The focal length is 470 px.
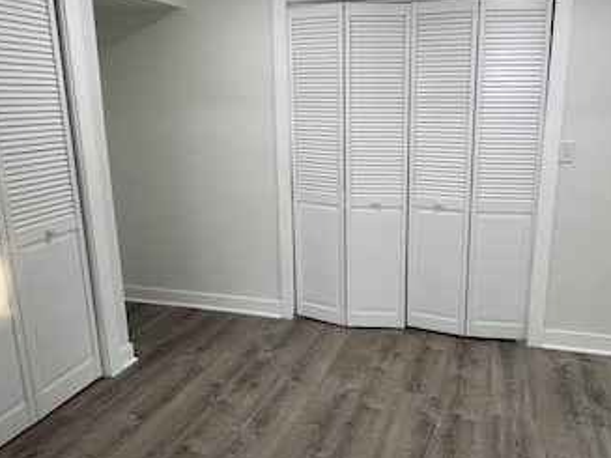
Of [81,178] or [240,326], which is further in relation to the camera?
[240,326]

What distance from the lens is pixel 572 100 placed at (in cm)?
230

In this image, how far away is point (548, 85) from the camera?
91.5 inches

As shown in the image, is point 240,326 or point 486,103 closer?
point 486,103

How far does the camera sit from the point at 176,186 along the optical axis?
11.2ft

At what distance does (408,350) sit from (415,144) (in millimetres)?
1247

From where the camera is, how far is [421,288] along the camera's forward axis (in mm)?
2959

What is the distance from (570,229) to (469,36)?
1234mm

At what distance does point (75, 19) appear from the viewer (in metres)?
2.35

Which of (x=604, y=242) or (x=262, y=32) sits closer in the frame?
(x=604, y=242)

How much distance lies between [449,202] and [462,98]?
0.62m

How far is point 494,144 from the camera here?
2531 millimetres

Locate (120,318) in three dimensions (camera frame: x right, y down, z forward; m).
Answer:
(-0.98, 0.48, 2.84)

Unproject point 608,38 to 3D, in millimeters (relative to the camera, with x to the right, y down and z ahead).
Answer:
(1591, -1003, 2168)

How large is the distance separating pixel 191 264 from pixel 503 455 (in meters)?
2.39

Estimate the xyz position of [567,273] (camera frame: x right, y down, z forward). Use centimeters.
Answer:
(155, 26, 255)

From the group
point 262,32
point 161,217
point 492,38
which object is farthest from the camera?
point 161,217

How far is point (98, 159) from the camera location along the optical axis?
2.56 meters

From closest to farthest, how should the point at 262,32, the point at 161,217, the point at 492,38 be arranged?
the point at 492,38 < the point at 262,32 < the point at 161,217

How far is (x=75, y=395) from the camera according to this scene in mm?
2649

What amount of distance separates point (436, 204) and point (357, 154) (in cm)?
57

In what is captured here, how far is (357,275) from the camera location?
120 inches

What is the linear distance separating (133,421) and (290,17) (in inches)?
90.9
